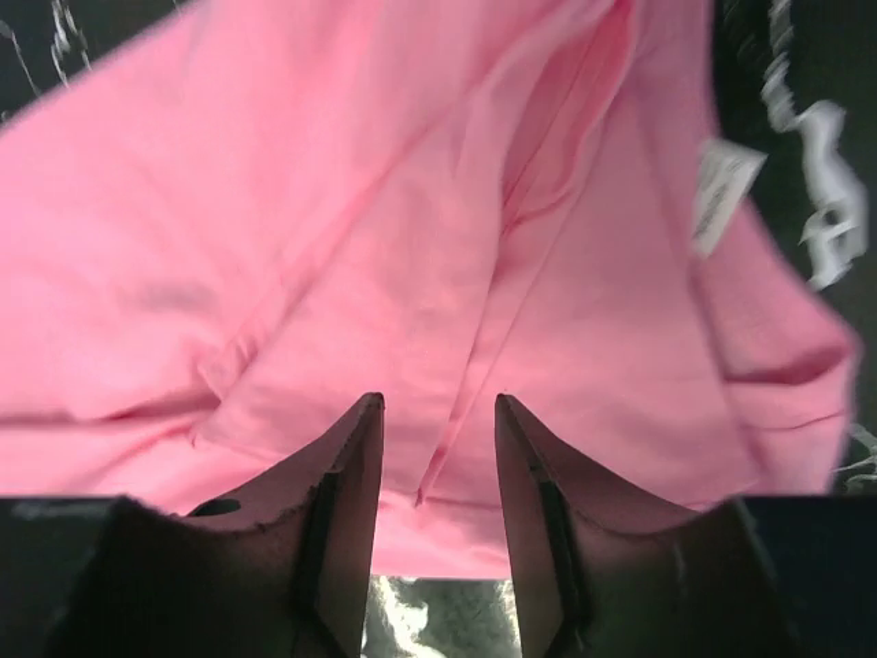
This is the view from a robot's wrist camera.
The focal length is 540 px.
Input: The pink t-shirt at [343, 206], the tiny white neck label at [720, 192]: which is nearer to the fingertips?
Output: pink t-shirt
